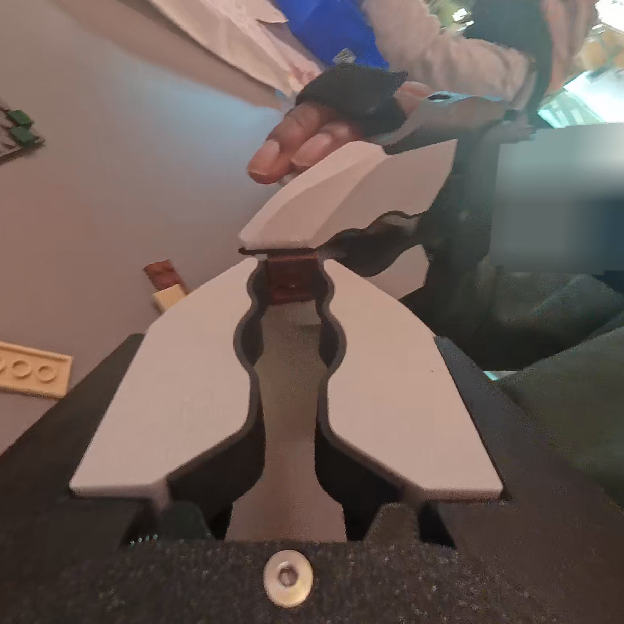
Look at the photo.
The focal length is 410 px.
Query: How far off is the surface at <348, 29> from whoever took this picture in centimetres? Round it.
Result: 73
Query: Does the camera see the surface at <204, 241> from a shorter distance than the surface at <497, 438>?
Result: No
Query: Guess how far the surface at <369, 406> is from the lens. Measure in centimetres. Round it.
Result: 8
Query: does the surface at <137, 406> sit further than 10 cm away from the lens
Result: No
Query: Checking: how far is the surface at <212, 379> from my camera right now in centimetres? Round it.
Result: 8
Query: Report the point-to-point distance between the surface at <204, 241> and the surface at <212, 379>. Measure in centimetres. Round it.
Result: 18
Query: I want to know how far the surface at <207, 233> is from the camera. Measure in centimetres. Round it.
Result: 25
